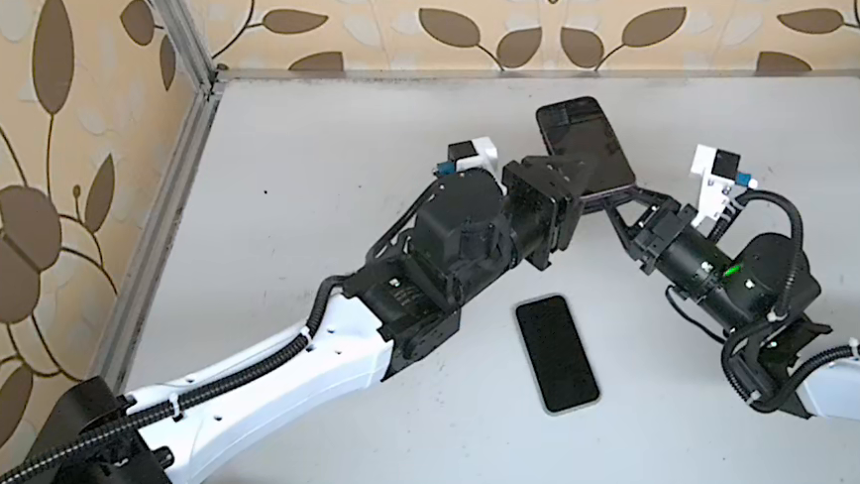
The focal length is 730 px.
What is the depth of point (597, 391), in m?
0.88
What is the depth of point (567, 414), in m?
0.87
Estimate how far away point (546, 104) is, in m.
0.82
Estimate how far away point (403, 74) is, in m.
1.25
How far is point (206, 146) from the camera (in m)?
1.15
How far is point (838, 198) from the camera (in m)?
1.07
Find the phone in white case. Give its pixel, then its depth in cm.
(559, 359), 90.3 cm
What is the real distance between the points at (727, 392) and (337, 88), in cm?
80.6
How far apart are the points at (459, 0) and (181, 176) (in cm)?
51.6
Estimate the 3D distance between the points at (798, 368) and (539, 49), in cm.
73.1
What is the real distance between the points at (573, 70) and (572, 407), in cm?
59.2
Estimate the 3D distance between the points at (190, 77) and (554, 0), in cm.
63.0
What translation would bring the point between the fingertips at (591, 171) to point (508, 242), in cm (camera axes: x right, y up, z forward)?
-8.5, -6.0, -10.0
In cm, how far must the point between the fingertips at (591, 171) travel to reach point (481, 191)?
19.7
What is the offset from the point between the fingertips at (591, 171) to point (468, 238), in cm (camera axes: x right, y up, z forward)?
-11.7, -4.8, -17.1
